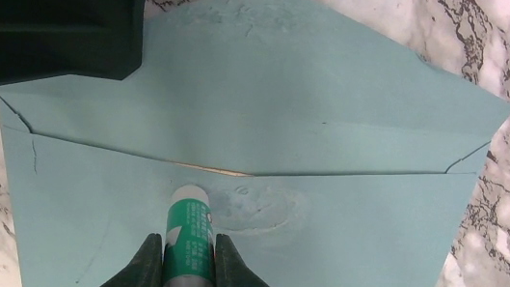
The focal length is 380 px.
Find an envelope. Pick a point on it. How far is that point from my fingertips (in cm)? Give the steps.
Where the fingertips would meet: at (194, 242), depth ≈ 14.9 cm
Envelope: at (359, 141), depth ≈ 16.8 cm
Ahead = object depth - fingertip depth = 16.8 - 14.9 = 1.9 cm
Right of the fingertips ≈ 7.2 cm
Down from the fingertips ≈ -4.2 cm
Straight-line distance = √(ahead² + right² + down²) = √(1.9² + 7.2² + (-4.2)²) = 8.5 cm
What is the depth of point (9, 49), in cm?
10.5
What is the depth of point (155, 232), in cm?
19.2
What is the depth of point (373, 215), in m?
0.181
